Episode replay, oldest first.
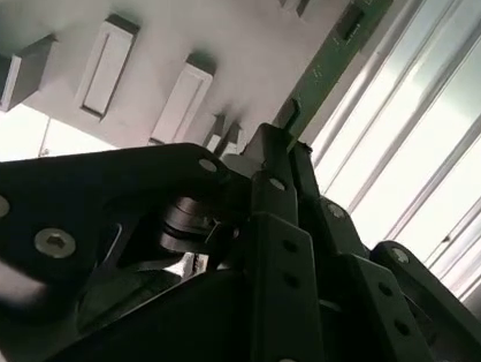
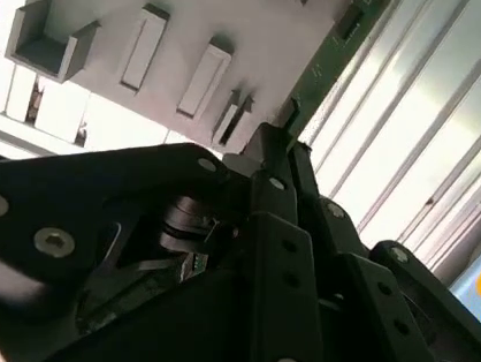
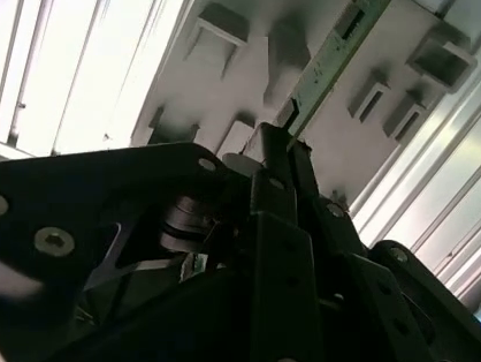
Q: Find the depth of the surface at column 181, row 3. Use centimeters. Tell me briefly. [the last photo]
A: Maybe 35.3 cm.
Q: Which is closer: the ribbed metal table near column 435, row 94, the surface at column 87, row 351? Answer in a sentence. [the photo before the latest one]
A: The surface at column 87, row 351 is closest.
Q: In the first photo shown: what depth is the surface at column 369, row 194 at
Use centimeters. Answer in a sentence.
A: That's 30.9 cm.
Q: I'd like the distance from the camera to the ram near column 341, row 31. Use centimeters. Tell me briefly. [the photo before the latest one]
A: 15.8 cm from the camera.
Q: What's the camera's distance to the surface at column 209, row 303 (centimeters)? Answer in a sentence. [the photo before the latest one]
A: The surface at column 209, row 303 sits about 7.8 cm away.
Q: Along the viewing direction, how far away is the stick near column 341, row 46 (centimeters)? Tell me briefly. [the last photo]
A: Roughly 15.6 cm.
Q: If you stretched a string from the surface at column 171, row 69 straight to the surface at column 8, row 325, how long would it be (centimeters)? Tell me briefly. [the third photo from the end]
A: Around 21.2 cm.
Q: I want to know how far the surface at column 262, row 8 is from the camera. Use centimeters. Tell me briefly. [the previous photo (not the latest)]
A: Roughly 29.6 cm.
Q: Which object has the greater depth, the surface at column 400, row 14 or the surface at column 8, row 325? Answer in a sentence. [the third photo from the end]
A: The more distant is the surface at column 400, row 14.
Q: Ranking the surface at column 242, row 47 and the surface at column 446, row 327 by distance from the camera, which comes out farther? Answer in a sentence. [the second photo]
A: The surface at column 242, row 47 is the more distant one.
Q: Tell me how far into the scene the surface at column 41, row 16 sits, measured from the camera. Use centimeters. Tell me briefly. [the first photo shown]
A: Depth: 25.1 cm.
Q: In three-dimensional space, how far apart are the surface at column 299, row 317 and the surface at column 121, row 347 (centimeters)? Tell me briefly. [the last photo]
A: Roughly 2.9 cm in a straight line.
